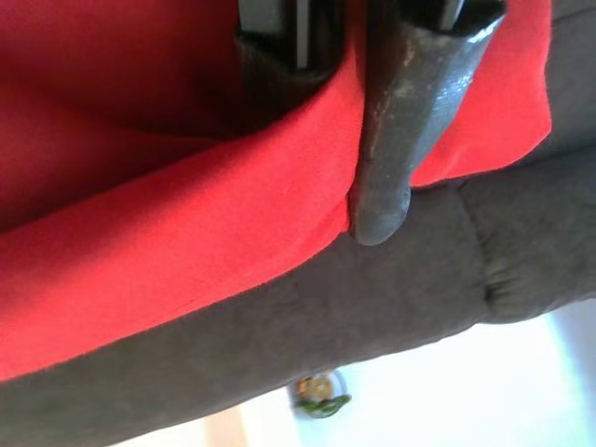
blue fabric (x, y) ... Can't see any blue fabric.
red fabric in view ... True.
